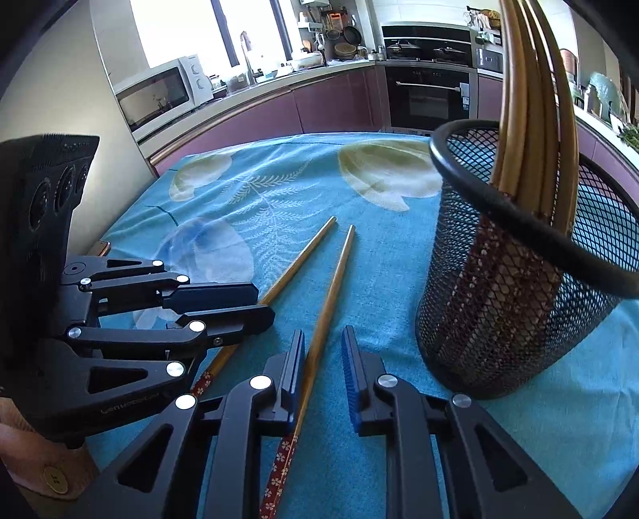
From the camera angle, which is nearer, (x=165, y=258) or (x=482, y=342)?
(x=482, y=342)

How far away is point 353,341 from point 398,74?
2384mm

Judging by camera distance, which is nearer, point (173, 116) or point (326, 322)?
point (326, 322)

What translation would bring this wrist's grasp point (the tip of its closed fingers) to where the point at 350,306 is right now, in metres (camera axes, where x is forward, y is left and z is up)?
(0.012, -0.016, 0.019)

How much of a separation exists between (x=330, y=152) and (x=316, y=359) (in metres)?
0.227

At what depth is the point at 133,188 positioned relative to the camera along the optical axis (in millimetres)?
389

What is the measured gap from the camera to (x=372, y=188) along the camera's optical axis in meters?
0.213

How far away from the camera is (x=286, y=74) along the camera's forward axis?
4.456 ft

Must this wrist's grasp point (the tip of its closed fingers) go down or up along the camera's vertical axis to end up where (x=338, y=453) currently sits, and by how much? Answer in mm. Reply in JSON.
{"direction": "down", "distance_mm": 45}

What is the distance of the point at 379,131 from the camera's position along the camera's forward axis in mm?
2041

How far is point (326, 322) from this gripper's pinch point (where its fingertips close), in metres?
0.013

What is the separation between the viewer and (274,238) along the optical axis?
19.4 centimetres

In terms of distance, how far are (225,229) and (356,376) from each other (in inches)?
7.36

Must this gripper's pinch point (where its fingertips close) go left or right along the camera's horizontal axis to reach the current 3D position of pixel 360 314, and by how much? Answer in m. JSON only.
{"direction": "right", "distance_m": 0.021}

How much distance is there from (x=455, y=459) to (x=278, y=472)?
0.081 meters

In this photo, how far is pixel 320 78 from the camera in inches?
39.66

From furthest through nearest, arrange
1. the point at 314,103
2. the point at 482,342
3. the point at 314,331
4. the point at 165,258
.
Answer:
the point at 314,103
the point at 165,258
the point at 314,331
the point at 482,342

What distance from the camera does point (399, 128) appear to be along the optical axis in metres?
1.967

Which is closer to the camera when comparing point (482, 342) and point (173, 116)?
point (482, 342)

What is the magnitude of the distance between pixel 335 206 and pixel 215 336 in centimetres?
14.6

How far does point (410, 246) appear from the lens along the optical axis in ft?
0.527

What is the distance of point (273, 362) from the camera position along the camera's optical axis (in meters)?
0.095

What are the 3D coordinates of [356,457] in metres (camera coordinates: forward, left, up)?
(0.088, -0.016, -0.082)

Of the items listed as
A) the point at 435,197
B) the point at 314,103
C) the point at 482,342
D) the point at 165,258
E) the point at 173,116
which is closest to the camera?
the point at 482,342

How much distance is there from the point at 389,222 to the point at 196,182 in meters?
0.297

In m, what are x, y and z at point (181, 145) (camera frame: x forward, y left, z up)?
(0.541, 0.396, 0.373)

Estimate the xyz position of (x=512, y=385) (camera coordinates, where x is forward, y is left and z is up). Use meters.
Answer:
(0.080, -0.090, -0.051)
